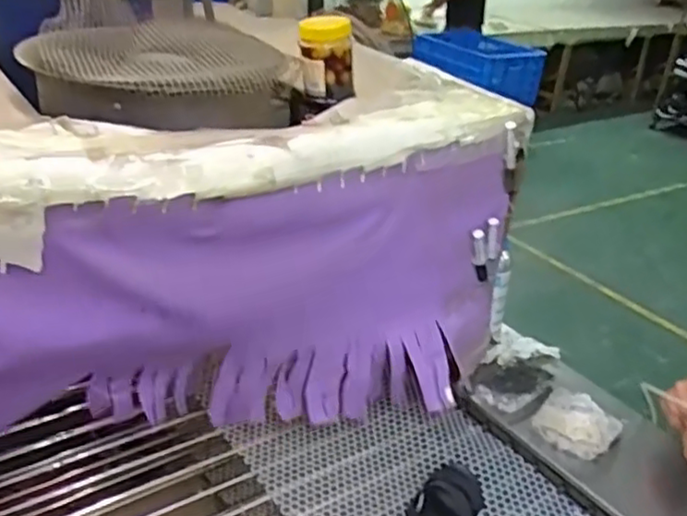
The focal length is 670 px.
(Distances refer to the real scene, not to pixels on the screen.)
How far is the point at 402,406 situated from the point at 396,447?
76mm

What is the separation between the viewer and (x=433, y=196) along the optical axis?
1020mm

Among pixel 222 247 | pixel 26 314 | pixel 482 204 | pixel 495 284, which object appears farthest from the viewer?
pixel 495 284

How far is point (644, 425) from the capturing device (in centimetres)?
113.7

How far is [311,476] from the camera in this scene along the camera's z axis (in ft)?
3.472

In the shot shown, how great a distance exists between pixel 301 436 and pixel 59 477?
0.412 meters

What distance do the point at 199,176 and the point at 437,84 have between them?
50.7 cm

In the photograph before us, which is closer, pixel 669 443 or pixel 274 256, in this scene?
pixel 274 256

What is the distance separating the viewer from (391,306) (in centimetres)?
107.0

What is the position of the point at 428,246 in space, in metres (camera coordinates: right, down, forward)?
(0.135, -0.017, 1.068)

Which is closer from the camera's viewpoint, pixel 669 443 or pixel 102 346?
pixel 102 346

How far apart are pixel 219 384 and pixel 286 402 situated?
0.392 feet

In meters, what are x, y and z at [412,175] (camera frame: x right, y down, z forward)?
(0.099, -0.118, 0.976)

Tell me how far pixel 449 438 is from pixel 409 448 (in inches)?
3.01

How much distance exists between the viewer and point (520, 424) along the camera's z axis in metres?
1.159

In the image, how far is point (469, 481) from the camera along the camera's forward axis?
3.316 feet

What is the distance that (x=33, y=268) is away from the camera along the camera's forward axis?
74.9 cm

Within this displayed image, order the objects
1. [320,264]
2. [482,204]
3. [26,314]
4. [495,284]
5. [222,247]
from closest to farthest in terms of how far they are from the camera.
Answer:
1. [26,314]
2. [222,247]
3. [320,264]
4. [482,204]
5. [495,284]

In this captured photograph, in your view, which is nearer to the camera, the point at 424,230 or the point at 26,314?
the point at 26,314

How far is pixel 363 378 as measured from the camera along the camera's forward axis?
3.646ft

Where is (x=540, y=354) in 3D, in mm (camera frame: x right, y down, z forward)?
(387, 191, 1320)

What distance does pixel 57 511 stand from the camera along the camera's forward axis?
109.4 centimetres

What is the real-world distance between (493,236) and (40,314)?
27.80 inches
